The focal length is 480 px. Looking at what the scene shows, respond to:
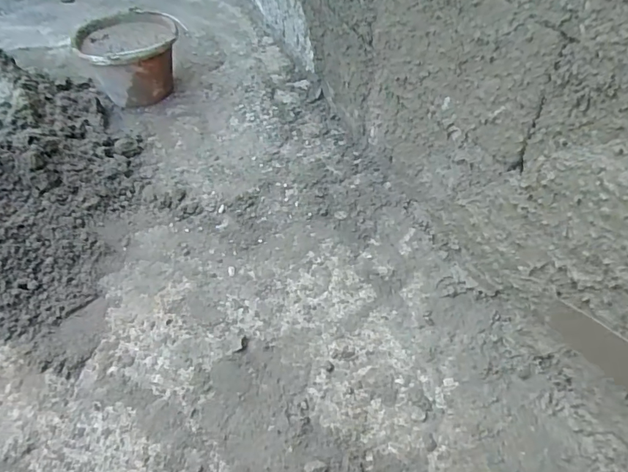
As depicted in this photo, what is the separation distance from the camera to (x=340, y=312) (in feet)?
2.640

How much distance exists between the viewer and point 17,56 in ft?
4.331

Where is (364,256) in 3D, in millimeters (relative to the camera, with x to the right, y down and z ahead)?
(94, 37, 882)

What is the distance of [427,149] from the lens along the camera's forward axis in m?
0.853

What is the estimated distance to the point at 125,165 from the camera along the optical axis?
1.024 meters

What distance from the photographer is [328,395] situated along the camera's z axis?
28.03 inches

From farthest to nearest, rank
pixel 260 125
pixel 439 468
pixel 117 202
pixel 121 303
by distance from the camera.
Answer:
1. pixel 260 125
2. pixel 117 202
3. pixel 121 303
4. pixel 439 468

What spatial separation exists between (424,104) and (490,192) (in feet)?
0.648

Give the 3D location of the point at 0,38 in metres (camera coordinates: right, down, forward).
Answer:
(-0.907, -0.570, 1.377)

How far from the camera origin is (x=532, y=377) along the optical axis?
0.719 m

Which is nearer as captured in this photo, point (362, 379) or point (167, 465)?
point (167, 465)

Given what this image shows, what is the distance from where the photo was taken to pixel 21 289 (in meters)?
0.810

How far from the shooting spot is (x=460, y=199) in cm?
79.7

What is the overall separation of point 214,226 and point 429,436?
541 millimetres

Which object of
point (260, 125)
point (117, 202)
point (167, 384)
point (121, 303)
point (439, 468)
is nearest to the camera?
point (439, 468)

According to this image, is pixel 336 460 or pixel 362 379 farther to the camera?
pixel 362 379

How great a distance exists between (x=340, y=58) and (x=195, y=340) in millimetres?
671

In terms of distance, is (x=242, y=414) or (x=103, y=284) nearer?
(x=242, y=414)

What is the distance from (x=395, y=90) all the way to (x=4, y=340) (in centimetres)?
79.9

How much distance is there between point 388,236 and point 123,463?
22.69 inches

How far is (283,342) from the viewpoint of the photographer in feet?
2.524

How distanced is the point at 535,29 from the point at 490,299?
0.428 m

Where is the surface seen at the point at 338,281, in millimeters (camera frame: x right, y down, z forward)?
(43, 81, 847)
